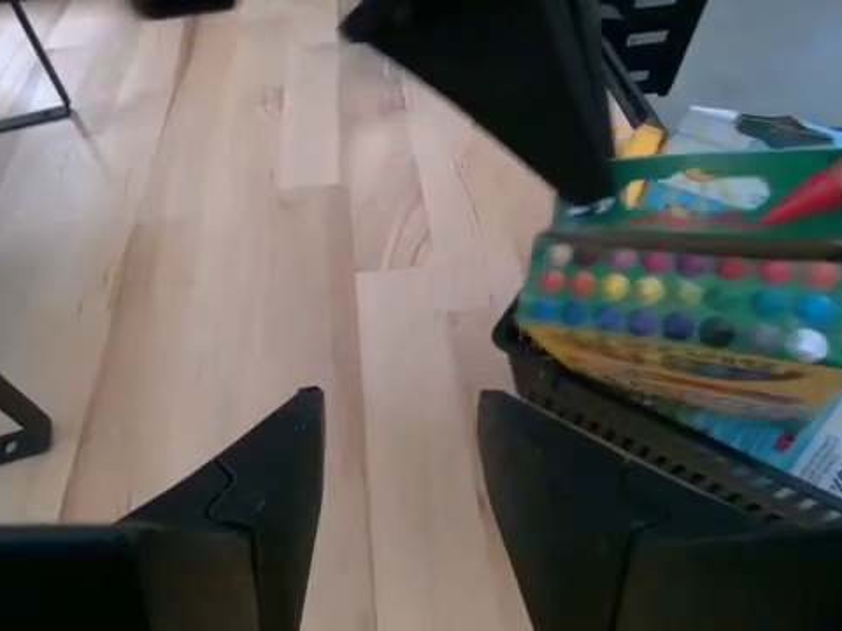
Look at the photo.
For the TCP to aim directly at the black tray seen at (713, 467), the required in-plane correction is 3.9 inches right and 1.8 inches down.
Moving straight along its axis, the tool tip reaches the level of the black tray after 2.0 inches.
